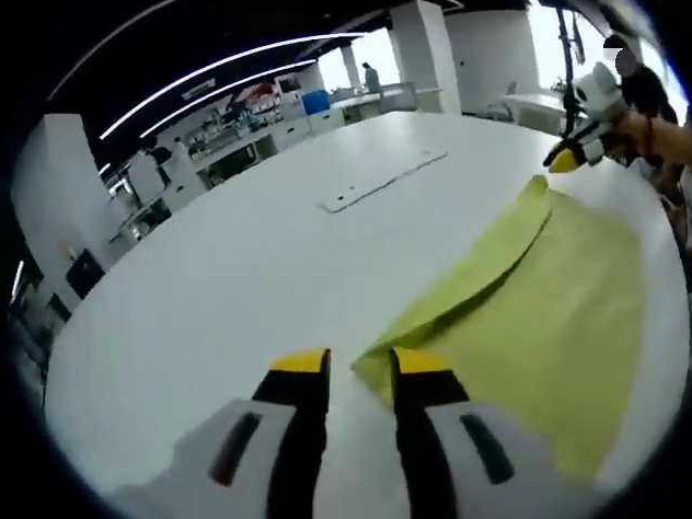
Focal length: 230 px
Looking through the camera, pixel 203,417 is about 5.7 inches away.
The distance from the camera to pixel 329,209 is 13.8 inches.
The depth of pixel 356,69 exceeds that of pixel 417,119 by 145.0 inches.
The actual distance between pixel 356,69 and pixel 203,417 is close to 257.4 inches.
